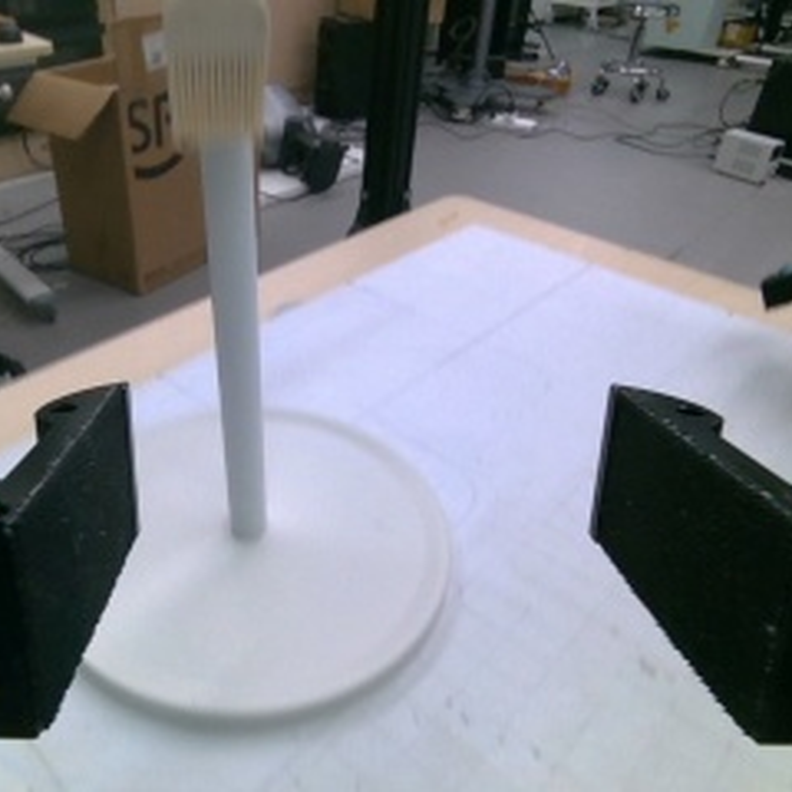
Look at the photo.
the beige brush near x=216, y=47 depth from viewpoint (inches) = 9.0
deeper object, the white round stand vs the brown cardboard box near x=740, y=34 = brown cardboard box
